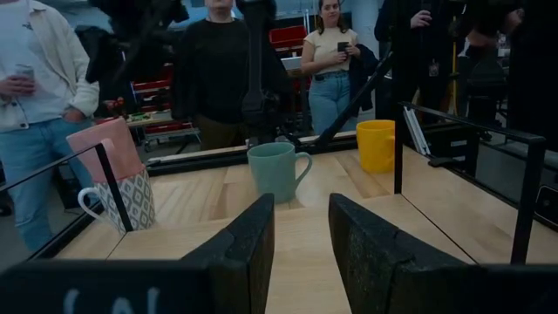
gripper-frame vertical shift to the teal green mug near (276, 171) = Down by 141mm
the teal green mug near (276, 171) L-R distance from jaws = Left by 20mm
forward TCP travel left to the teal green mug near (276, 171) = 380mm
